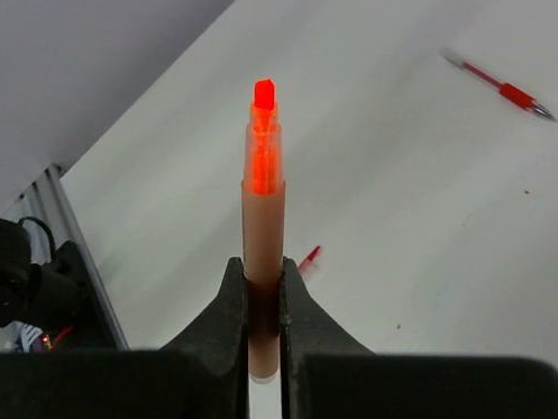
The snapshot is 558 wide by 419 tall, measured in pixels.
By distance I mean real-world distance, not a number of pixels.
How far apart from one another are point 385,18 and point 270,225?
1.507 feet

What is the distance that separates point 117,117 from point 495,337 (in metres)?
0.663

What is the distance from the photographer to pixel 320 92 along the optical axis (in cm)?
48.7

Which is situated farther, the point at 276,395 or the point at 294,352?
the point at 276,395

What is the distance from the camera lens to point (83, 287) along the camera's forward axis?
0.508 meters

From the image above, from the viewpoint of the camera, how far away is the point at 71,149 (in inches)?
28.71

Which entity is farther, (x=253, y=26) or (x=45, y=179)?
(x=45, y=179)

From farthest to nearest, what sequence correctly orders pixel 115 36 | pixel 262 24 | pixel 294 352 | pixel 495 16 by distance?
pixel 115 36
pixel 262 24
pixel 495 16
pixel 294 352

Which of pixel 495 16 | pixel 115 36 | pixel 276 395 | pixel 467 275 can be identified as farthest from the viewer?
pixel 115 36

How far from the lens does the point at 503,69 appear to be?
0.386 m

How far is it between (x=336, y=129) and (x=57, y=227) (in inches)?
16.64

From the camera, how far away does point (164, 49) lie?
725 mm

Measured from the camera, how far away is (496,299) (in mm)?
300

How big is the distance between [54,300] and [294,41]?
0.417 meters

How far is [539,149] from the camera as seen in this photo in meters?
0.336

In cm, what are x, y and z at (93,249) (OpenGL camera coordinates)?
(-23.6, -5.2, -55.5)

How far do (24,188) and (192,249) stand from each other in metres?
0.425

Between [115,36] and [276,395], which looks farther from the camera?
[115,36]

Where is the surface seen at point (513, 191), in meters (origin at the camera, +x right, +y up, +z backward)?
(0.177, 0.014, -0.330)

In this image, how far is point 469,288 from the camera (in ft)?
1.025

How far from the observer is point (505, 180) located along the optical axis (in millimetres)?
337

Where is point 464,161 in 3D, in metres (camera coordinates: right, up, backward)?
(0.152, 0.040, -0.362)

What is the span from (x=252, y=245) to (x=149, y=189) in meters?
0.469
